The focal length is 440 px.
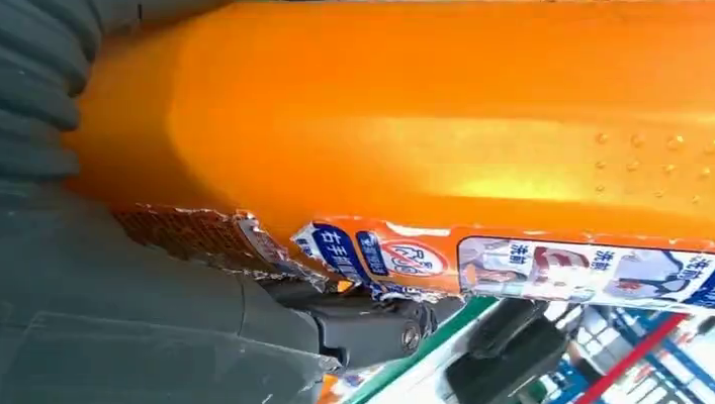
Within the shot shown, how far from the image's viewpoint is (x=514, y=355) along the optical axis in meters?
0.849

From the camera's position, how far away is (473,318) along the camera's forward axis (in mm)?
752

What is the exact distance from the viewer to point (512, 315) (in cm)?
75.6

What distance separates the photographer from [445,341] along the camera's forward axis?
29.68 inches

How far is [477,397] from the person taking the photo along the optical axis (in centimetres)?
87.0
